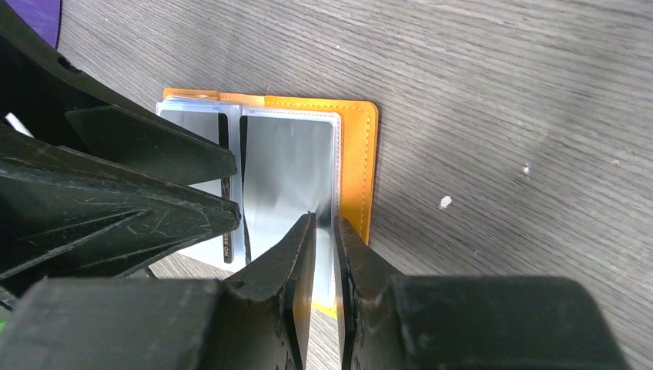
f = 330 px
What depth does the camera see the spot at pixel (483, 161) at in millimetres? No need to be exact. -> about 115 millimeters
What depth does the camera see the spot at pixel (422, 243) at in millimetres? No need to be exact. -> about 134 millimeters
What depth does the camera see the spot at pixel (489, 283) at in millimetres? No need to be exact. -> about 34 millimeters
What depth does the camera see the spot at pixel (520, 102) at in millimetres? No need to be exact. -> about 106 millimeters
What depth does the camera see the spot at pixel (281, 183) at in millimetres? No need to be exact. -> about 165 millimeters
